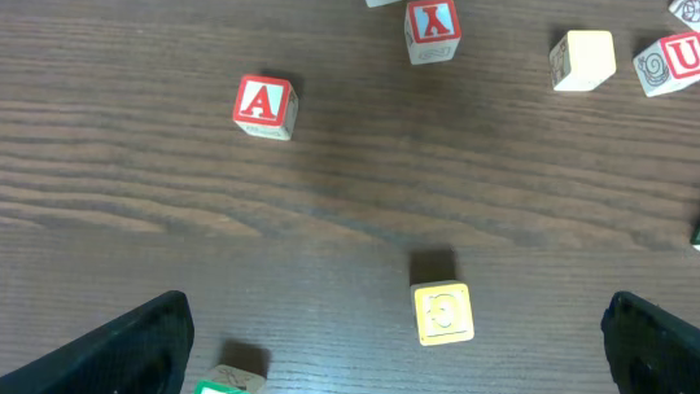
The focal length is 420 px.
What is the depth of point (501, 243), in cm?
27.0
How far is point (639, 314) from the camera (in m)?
0.082
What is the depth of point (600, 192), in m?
0.280
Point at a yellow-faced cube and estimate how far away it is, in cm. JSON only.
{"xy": [441, 305], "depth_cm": 23.1}
